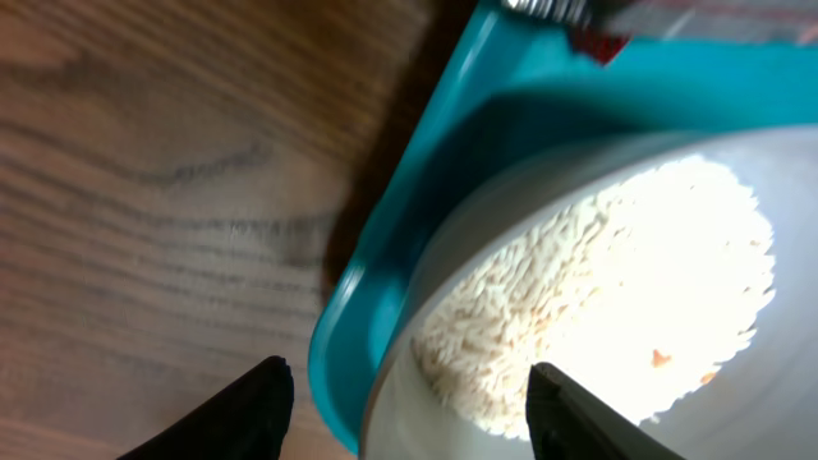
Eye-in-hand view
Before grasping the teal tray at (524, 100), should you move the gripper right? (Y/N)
Y
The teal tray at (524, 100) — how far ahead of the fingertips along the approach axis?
About 0.026 m
